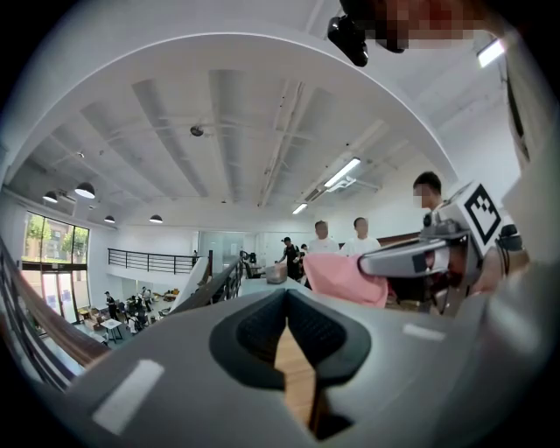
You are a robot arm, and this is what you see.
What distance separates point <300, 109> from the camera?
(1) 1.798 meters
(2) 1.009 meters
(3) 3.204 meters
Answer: (1) 1.798 meters
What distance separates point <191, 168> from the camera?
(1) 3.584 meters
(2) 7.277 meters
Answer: (1) 3.584 meters
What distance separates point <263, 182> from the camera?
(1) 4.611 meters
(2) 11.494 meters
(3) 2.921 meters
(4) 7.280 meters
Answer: (1) 4.611 meters
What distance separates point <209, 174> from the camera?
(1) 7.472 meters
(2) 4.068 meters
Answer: (2) 4.068 meters
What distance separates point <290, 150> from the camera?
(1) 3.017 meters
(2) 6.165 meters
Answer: (1) 3.017 meters
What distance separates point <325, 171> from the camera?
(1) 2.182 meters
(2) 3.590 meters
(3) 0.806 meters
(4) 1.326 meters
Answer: (2) 3.590 meters
